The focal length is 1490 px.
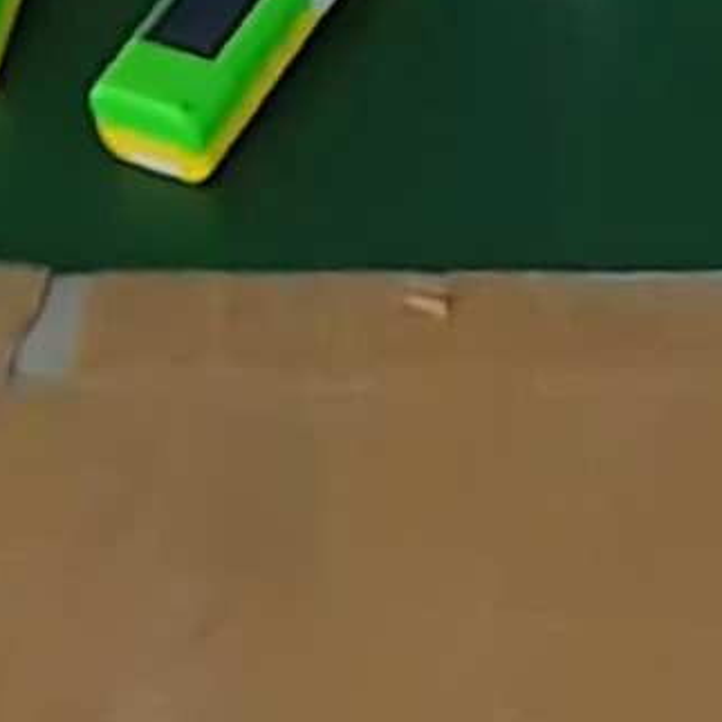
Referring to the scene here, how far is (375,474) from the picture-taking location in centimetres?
43.3

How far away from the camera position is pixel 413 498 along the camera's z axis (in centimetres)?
42.7

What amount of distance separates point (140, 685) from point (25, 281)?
0.482 ft

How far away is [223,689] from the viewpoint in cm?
39.6

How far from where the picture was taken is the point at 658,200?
1.099m

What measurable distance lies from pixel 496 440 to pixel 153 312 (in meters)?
0.115

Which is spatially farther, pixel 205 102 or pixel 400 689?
pixel 205 102

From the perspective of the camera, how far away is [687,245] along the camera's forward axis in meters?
1.114

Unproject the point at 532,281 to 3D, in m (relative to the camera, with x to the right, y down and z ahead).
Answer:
(0.054, -0.025, 0.466)

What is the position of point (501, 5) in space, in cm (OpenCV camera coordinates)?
(9.1, -22.3, 97.5)

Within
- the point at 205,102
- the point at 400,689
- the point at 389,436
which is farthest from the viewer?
the point at 205,102

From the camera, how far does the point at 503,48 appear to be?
98.3 centimetres

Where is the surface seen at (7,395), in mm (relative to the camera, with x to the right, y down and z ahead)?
(-104, 11, 458)

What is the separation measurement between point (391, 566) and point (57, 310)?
0.454ft

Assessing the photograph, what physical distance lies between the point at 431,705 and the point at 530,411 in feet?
0.323

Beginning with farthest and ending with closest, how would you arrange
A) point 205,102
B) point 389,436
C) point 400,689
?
point 205,102, point 389,436, point 400,689

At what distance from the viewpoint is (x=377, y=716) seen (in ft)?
1.261

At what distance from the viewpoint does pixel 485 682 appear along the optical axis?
39.0cm

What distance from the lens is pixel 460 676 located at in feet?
1.281

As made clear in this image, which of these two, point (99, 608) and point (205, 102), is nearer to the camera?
point (99, 608)

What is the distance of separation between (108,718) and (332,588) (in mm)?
69

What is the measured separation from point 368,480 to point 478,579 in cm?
4.6
